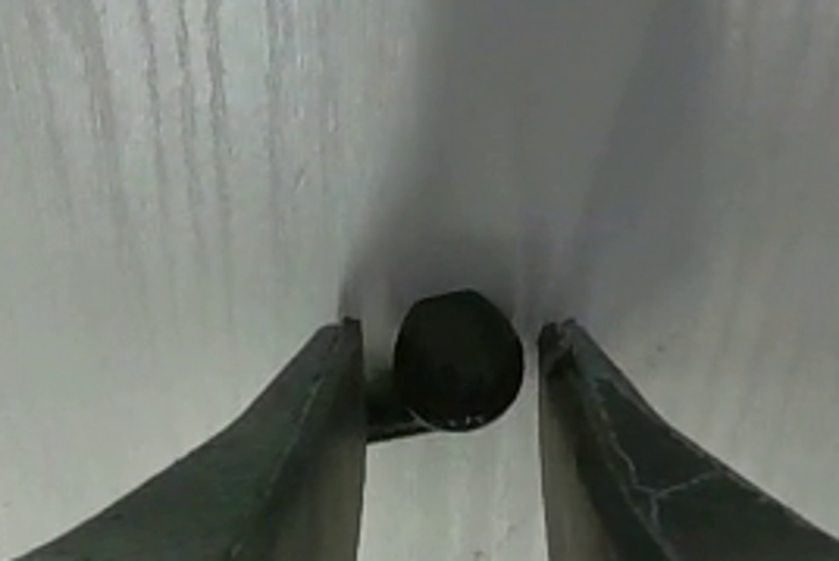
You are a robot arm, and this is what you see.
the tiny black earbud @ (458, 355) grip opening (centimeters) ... 1.6
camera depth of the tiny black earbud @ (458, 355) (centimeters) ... 14.5
